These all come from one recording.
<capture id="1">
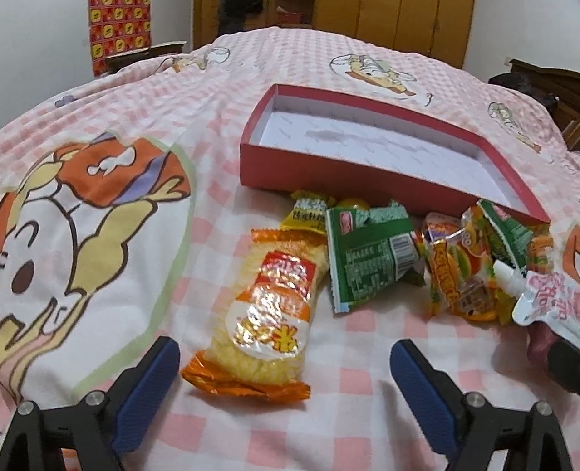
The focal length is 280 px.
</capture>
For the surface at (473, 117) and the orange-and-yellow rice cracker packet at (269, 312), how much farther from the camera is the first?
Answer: 456 mm farther.
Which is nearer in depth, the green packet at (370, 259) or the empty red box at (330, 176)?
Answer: The green packet is the nearer one.
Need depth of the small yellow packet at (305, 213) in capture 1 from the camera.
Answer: I'd say 162 mm.
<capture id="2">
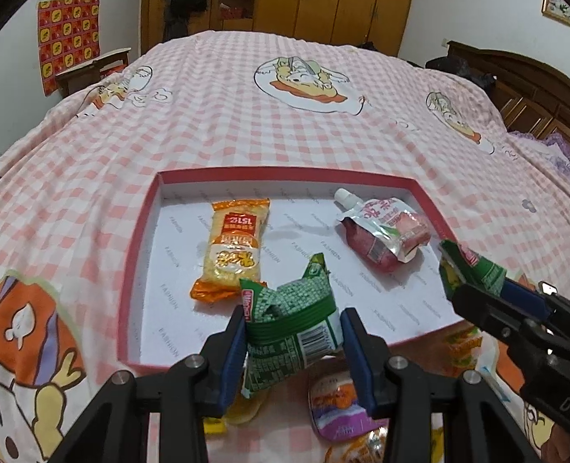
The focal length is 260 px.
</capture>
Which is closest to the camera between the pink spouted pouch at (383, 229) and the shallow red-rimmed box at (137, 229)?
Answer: The shallow red-rimmed box is closest.
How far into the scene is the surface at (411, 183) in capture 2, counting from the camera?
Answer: That's 262 mm.
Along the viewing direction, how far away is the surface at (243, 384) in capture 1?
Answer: Its depth is about 97 mm.
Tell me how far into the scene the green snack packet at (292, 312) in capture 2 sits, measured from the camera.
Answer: I'd estimate 97 mm.
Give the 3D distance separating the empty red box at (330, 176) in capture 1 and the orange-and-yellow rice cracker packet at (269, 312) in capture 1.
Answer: I get 98 mm.
